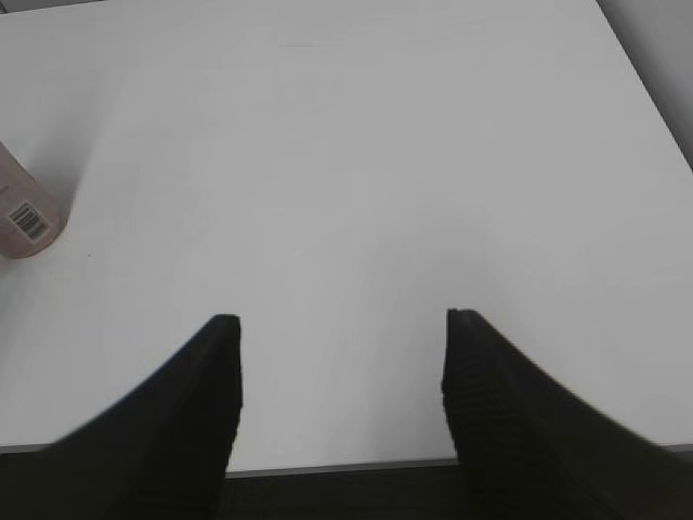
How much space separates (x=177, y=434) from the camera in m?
0.078

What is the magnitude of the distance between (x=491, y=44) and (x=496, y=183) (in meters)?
0.169

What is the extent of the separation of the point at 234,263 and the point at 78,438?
33.0 centimetres

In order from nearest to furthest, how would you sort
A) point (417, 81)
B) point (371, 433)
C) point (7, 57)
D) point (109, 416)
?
point (109, 416) → point (371, 433) → point (417, 81) → point (7, 57)

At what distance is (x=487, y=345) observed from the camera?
0.100 metres

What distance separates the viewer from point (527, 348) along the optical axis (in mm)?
344

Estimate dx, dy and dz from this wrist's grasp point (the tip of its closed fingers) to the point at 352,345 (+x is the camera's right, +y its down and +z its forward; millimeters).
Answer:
(3, 45, 235)

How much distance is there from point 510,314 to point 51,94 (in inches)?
18.70

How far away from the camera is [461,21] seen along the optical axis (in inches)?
20.93

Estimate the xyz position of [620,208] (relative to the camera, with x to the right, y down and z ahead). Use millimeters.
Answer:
(201, -23, 395)

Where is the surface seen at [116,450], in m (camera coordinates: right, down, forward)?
(-0.030, 0.027, 0.070)

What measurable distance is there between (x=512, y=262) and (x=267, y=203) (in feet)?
0.636

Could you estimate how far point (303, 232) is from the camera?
1.342 ft

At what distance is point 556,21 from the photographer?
519 millimetres

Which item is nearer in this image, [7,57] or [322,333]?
[322,333]

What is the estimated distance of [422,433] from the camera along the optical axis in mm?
321

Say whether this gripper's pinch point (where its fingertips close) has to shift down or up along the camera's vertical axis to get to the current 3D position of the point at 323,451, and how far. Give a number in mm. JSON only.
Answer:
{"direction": "down", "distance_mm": 101}

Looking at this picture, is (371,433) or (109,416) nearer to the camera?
(109,416)

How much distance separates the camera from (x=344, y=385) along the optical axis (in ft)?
1.119

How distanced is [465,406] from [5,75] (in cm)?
61.6

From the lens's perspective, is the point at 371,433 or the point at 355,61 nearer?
the point at 371,433

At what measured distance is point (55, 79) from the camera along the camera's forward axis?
1.770ft

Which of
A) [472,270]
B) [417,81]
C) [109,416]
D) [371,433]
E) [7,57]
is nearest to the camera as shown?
[109,416]

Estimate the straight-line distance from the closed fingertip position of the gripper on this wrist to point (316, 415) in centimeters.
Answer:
22.8

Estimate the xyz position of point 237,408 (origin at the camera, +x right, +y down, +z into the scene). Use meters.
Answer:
(-0.024, 0.037, 0.116)

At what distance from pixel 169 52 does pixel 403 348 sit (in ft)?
1.299

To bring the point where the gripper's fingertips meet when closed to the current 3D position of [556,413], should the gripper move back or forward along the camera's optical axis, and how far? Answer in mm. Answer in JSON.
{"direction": "back", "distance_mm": 42}
